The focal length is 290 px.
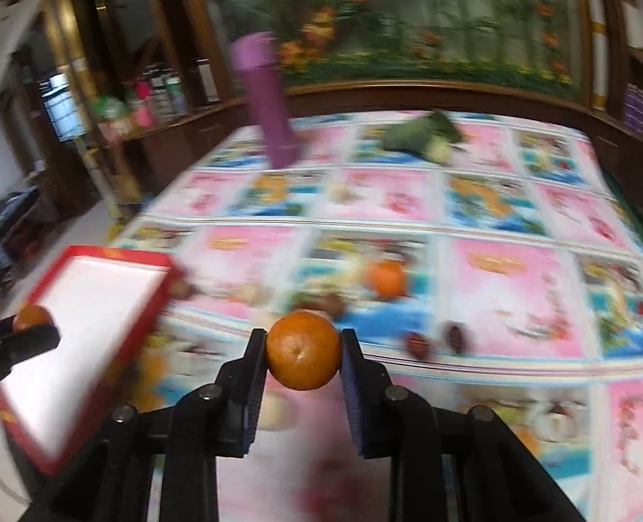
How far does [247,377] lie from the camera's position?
8.4cm

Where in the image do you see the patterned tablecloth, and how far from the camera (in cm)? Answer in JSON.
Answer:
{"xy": [518, 295], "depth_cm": 20.9}

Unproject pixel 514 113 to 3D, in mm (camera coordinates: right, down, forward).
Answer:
(814, -607, 897)

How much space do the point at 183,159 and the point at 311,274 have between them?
1506mm

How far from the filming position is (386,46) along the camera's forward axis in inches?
38.95

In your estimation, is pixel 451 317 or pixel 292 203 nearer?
pixel 451 317

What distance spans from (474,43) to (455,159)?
1000 millimetres

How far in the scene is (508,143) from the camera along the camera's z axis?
0.393 meters

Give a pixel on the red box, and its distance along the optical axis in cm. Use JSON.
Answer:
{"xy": [92, 304], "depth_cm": 26.9}

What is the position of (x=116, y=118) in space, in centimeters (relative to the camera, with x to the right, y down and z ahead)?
(-132.1, -95.3, 139.2)

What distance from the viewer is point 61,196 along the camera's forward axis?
2512 mm

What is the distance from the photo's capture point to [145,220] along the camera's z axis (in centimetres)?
39.8

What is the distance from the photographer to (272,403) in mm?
165

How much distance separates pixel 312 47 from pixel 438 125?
3.379 ft

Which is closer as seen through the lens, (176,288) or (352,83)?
(176,288)

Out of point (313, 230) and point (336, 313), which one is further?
point (313, 230)

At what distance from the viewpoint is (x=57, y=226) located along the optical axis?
8.459 ft

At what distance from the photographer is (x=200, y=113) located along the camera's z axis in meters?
1.298

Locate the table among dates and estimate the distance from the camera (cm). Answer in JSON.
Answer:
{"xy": [418, 345], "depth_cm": 18.1}

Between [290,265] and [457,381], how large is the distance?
0.603 feet
